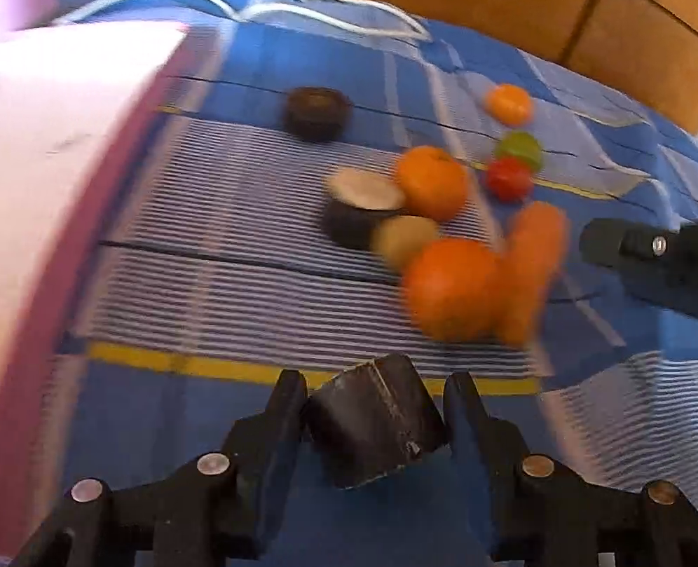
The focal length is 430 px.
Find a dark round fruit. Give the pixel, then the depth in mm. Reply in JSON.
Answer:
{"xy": [316, 114], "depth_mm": 219}

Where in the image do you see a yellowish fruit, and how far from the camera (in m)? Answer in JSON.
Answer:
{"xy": [406, 237], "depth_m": 0.166}

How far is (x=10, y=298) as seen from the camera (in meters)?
0.123

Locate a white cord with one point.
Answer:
(308, 5)

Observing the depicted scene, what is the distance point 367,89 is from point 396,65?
0.056 m

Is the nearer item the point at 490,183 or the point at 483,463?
the point at 483,463

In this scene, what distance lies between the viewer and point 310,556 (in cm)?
10.0

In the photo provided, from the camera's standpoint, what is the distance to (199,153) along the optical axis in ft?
0.660

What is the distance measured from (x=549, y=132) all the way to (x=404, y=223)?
0.790 ft

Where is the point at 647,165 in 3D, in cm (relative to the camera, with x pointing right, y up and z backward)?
(26.6, 10.4, -30.6)

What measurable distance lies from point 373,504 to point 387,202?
0.116m

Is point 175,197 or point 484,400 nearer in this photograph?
point 484,400

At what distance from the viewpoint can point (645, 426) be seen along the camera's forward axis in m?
0.131

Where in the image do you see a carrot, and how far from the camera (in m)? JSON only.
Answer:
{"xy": [532, 268], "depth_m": 0.175}

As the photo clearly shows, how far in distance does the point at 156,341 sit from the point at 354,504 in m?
0.081

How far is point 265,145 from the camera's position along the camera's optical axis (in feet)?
0.717

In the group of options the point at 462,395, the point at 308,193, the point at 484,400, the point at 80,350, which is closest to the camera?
the point at 462,395

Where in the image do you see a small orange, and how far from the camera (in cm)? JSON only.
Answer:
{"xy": [509, 104], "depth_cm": 30.0}

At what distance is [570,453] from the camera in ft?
0.423

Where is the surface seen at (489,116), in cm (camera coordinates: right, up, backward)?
(11.2, 13.4, -31.4)

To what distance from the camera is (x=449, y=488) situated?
0.121m

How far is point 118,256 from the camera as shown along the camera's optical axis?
0.493 ft
